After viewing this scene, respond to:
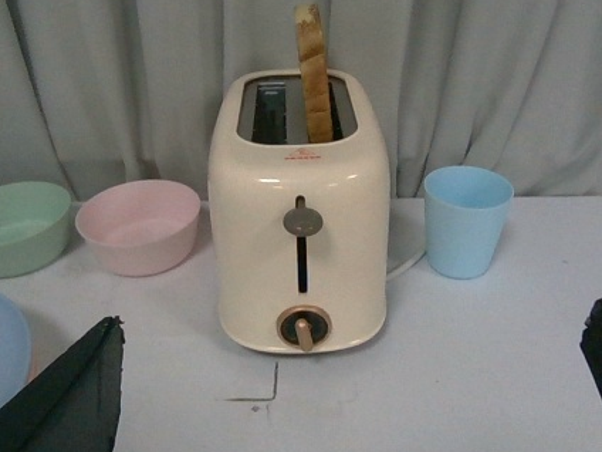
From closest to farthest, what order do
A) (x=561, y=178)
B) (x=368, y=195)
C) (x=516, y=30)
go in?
(x=368, y=195) < (x=516, y=30) < (x=561, y=178)

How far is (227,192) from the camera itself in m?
0.37

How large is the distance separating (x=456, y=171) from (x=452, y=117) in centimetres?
6.4

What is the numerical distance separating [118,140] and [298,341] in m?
0.29

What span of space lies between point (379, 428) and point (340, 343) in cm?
6.4

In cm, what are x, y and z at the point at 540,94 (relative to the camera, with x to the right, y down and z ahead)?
(23.2, -12.8, 54.6)

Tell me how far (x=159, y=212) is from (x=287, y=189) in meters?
0.27

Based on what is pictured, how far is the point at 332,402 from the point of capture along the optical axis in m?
0.40

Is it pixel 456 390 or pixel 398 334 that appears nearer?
pixel 456 390

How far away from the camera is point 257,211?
0.36 metres

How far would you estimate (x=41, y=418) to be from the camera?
7.3 centimetres

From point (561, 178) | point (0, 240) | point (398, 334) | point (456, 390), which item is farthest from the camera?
point (561, 178)

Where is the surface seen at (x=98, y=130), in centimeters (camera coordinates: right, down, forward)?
(-20.6, -9.8, 56.3)

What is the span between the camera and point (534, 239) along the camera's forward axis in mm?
568

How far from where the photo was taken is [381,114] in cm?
53.5

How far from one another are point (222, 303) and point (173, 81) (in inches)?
8.76

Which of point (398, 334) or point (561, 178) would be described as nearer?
point (398, 334)

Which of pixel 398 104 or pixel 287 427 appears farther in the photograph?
pixel 398 104

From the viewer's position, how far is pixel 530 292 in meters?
0.51

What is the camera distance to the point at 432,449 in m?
0.37

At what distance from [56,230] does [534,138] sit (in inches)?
18.92

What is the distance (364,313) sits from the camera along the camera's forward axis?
16.27 inches

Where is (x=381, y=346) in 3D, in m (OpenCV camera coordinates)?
(0.062, 0.093, 0.447)
